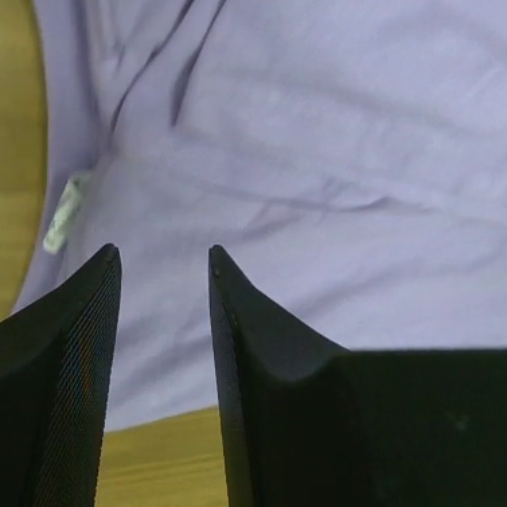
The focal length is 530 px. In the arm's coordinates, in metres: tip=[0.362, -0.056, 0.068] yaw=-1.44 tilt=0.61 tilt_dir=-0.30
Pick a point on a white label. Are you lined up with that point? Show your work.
White label: pixel (65, 217)
Spot straight below the gripper: (130, 203)
Gap right in the picture ≈ -0.023 m
Gap up in the picture ≈ -0.005 m
Picture right, in the arm's axes = (cos(yaw), sin(yaw)) = (cos(-1.44), sin(-1.44)) = (0.130, -0.991)
Picture up, in the arm's axes = (-sin(yaw), cos(yaw)) = (0.991, 0.130)
Move = gap right × picture right + gap up × picture up = -0.023 × (0.130, -0.991) + (-0.005) × (0.991, 0.130) = (-0.008, 0.022) m
Goal = tip + move = (0.362, -0.056) + (-0.008, 0.022) = (0.354, -0.034) m
Length of the move = √((-0.008)² + 0.022²) = 0.023 m
Lined up (within 0.02 m)? 0.023 ≥ 0.02, so no
